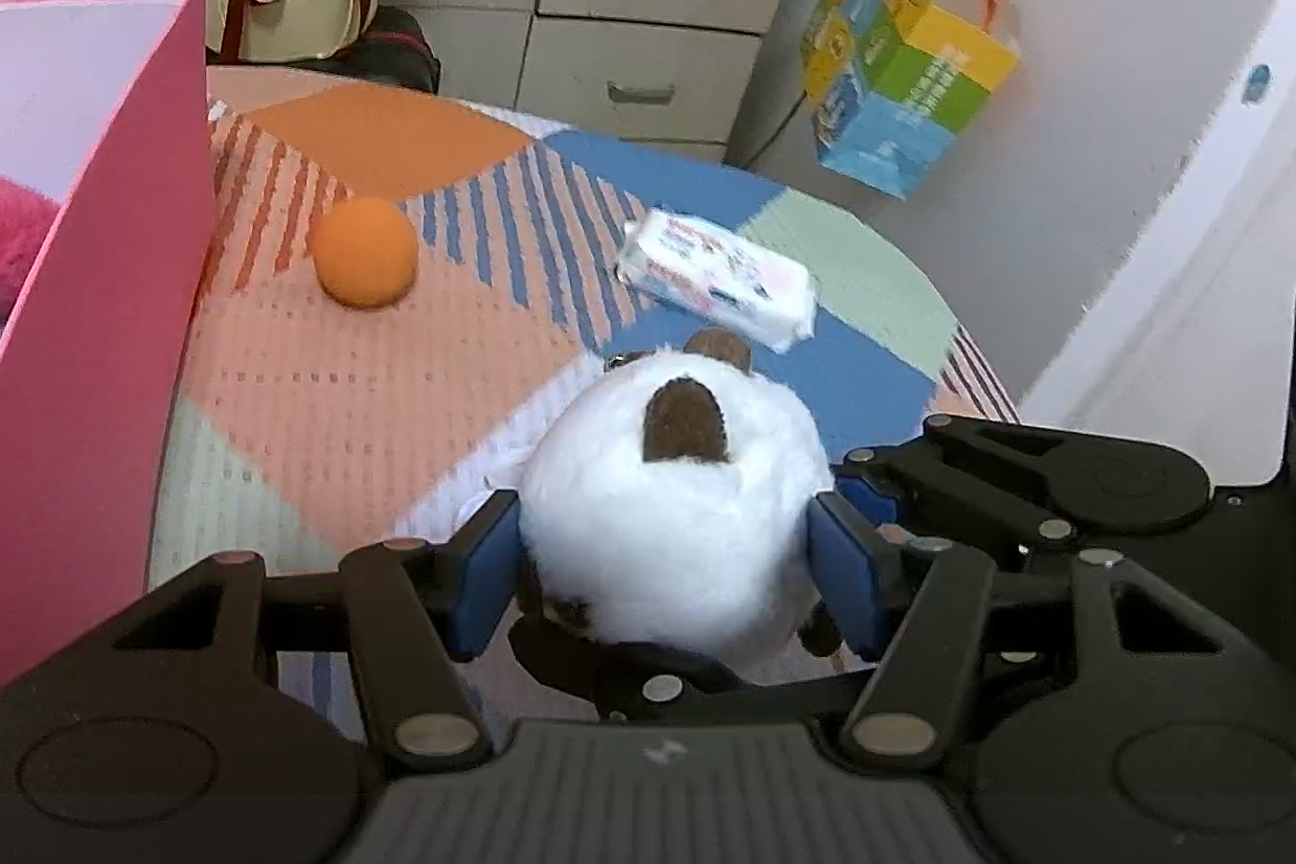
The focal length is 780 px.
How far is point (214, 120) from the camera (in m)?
0.343
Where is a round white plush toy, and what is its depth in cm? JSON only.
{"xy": [674, 508], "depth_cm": 13.9}
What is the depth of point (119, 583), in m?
0.155
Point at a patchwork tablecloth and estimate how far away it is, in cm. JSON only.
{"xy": [402, 404], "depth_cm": 25.2}
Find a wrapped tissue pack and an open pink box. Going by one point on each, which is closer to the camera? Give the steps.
Wrapped tissue pack: at (721, 278), depth ≈ 32.2 cm
Open pink box: at (77, 310), depth ≈ 13.4 cm
Compare the depths: 13.4 < 32.2
Closer: open pink box
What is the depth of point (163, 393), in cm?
21.0
